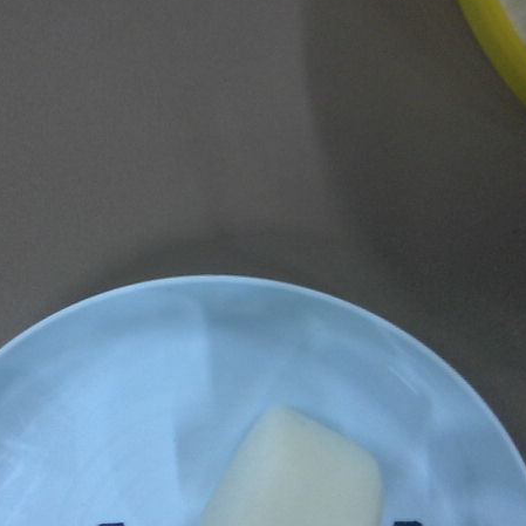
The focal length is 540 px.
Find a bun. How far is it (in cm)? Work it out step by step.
Pixel: (295, 475)
Edges: (231, 466), (377, 466)
Apparent size = 377 - 231 = 146 px
Real size ≈ 3.9 cm
Depth = focal length · real size / apparent size = 540 · 3.9 / 146 = 14.4 cm
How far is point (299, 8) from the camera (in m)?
0.159
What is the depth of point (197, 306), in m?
0.154
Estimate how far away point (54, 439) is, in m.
0.164
